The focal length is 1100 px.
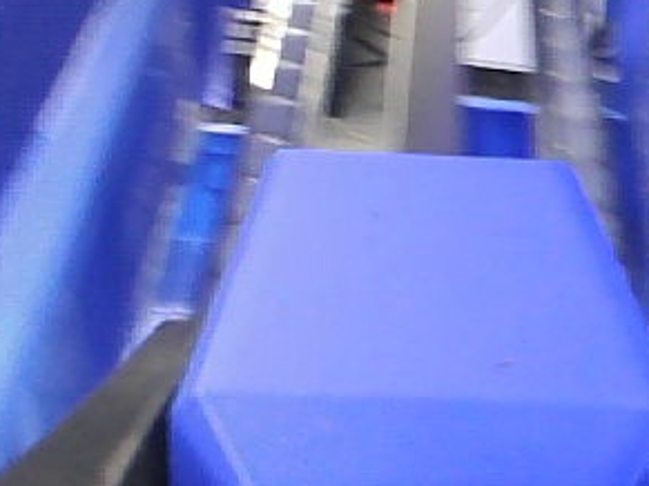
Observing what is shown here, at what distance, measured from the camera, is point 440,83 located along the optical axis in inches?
23.99

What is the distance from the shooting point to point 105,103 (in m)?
0.341

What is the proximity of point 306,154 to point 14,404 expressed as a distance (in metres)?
0.150

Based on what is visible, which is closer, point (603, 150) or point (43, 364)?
point (43, 364)

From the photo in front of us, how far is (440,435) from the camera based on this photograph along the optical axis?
0.092m

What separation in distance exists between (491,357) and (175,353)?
0.102 feet

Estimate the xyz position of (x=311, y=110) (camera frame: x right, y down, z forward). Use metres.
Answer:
(-0.008, -0.078, 0.644)

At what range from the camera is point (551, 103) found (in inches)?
25.82

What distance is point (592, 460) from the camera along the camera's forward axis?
9.0 centimetres

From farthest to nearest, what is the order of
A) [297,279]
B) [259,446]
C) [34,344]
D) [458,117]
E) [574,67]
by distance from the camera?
[574,67]
[458,117]
[34,344]
[297,279]
[259,446]

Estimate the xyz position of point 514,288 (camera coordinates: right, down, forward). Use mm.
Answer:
(19, 5, 113)

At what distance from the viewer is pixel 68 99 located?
34.3 centimetres

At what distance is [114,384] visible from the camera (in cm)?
10.6

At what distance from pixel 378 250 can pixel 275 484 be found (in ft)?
0.125

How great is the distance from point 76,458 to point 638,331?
0.052 m

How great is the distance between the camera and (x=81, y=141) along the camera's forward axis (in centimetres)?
32.8

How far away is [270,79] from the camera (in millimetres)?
657

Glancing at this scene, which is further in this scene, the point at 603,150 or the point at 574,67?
the point at 574,67

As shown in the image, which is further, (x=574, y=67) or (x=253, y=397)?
(x=574, y=67)

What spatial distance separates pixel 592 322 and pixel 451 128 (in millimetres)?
480

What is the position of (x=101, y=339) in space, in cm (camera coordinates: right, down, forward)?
(-7.5, 3.2, 39.1)

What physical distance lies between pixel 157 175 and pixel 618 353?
0.360m

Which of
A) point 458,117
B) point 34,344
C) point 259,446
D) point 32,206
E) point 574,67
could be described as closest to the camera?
point 259,446
